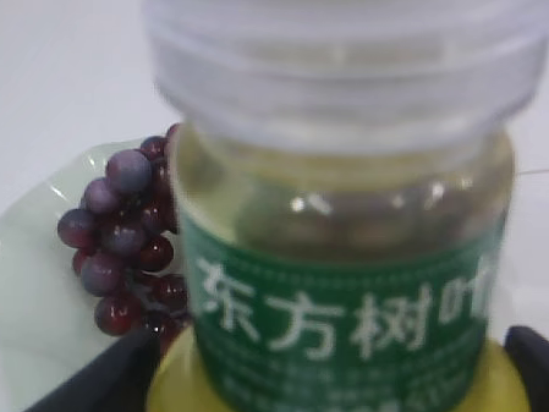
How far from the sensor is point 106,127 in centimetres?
46.8

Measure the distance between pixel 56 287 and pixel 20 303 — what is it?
0.02 m

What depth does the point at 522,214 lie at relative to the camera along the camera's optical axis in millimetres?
355

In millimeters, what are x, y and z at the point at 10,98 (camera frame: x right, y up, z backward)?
(-216, 88, -516)

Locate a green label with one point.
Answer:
(340, 303)

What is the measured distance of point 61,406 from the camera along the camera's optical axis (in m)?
0.09

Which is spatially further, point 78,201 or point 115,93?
point 115,93

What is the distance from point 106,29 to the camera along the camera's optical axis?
0.66m

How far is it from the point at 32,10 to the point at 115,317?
1.862 ft

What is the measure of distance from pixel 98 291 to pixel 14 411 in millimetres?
57

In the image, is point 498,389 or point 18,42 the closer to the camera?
point 498,389

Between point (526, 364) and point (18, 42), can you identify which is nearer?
point (526, 364)

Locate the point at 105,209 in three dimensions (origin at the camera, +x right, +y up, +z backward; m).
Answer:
(-0.074, -0.002, -0.272)

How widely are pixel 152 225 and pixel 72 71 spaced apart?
0.34 meters

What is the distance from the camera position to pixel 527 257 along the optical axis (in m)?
0.32

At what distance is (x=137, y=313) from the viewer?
26.8 cm

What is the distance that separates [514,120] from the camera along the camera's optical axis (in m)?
0.45

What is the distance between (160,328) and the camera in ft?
0.86
